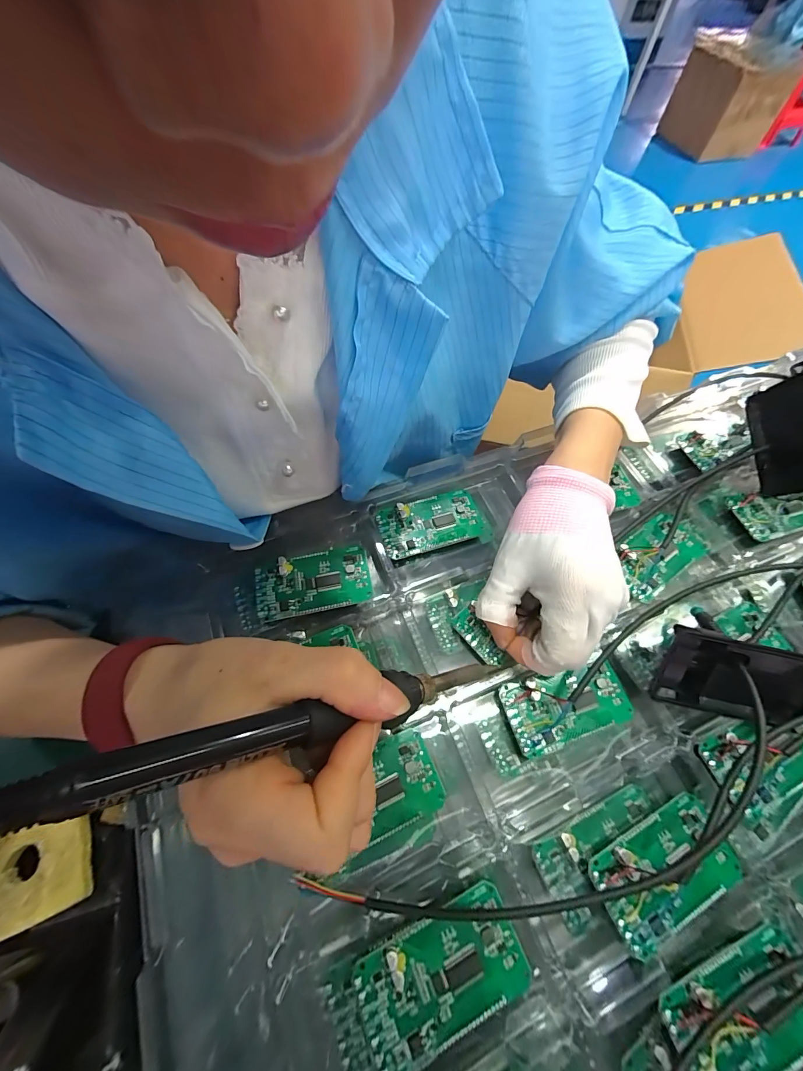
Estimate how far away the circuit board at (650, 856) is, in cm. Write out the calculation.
Edges: (615, 926), (729, 843)
Physical size ≈ 7.1 cm
Size in the image = √((729 − 615)² + (926 − 843)²) = 141 px
Focal length ≈ 380 px
Depth = focal length × physical size / size in the image = 380 × 7.1 / 141 = 19.1 cm
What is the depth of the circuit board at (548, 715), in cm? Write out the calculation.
Edges: (508, 727), (619, 680)
Physical size ≈ 7.1 cm
Size in the image = √((619 − 508)² + (727 − 680)²) = 121 px
Depth = focal length × physical size / size in the image = 380 × 7.1 / 121 = 22.3 cm
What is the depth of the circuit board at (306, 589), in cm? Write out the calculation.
Edges: (254, 595), (370, 570)
Physical size ≈ 7.8 cm
Size in the image = √((370 − 254)² + (595 − 570)²) = 119 px
Depth = focal length × physical size / size in the image = 380 × 7.8 / 119 = 24.9 cm
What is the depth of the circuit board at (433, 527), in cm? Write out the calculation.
Edges: (380, 537), (482, 511)
Physical size ≈ 7.6 cm
Size in the image = √((482 − 380)² + (537 − 511)²) = 105 px
Depth = focal length × physical size / size in the image = 380 × 7.6 / 105 = 27.5 cm
